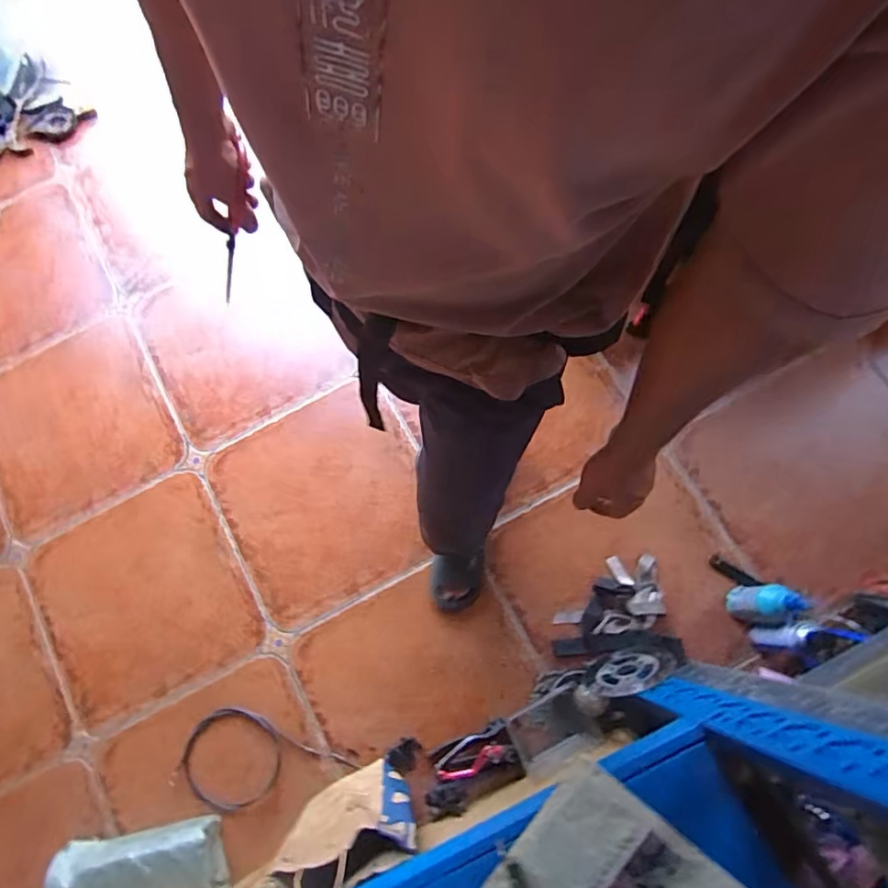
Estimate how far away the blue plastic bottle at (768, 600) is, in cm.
107.6
